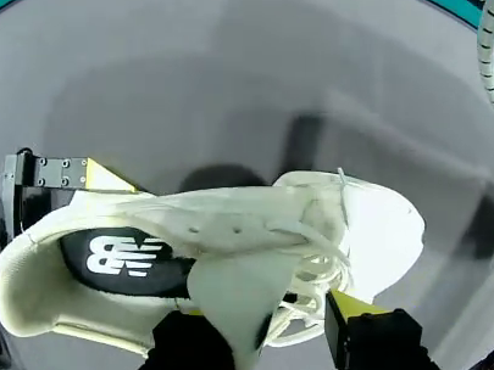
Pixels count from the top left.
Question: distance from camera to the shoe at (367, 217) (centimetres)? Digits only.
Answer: 15.0

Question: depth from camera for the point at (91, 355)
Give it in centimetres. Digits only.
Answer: 18.5

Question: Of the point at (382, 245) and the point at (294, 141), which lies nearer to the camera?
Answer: point at (382, 245)

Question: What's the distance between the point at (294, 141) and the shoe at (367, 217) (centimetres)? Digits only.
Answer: 8.5

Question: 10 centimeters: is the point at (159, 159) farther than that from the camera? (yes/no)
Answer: Yes

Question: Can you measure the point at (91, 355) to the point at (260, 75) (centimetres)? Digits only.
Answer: 31.3

